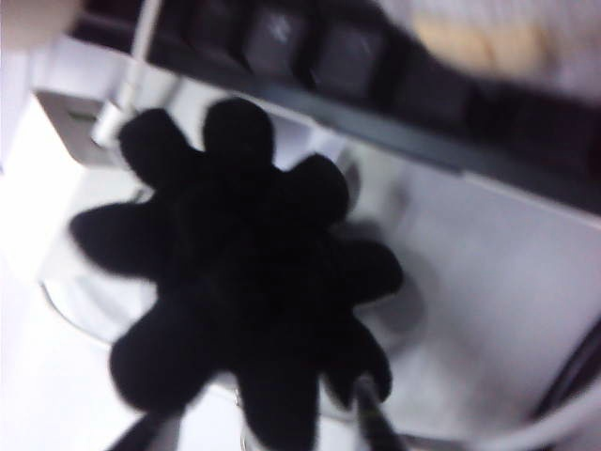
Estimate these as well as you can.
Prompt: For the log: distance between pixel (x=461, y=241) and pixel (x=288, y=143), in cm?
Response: Roughly 6.8 cm

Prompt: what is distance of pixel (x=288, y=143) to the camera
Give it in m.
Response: Roughly 0.154 m

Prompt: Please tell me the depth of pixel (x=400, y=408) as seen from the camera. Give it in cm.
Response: Roughly 13.3 cm

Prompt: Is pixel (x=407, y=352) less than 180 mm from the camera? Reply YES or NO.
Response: YES

